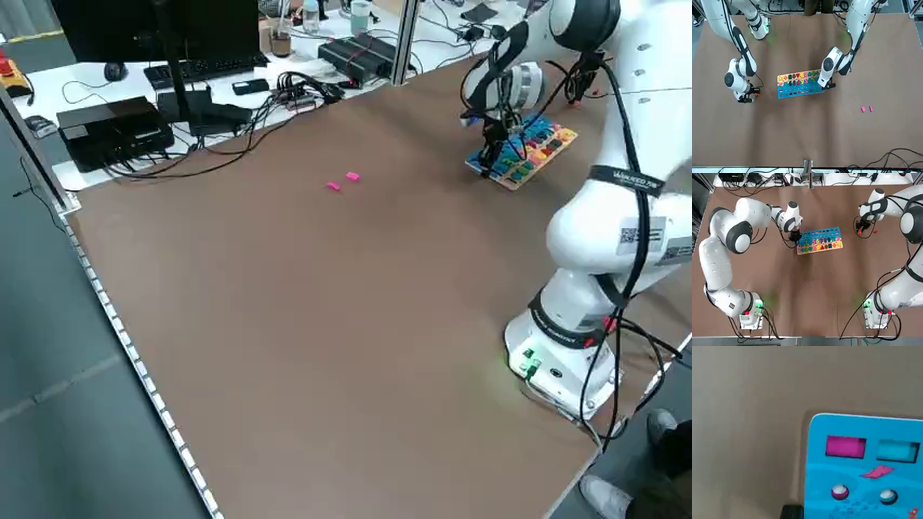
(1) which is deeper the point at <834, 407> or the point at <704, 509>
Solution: the point at <704, 509>
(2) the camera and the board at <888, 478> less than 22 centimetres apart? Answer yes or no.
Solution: yes
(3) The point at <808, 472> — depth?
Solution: 13.3 centimetres
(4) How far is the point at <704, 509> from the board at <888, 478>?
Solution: 14.0 centimetres
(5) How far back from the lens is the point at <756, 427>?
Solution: 13.8 centimetres
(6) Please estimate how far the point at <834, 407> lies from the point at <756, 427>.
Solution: 5.3 centimetres
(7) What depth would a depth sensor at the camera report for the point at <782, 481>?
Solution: 14.4 centimetres
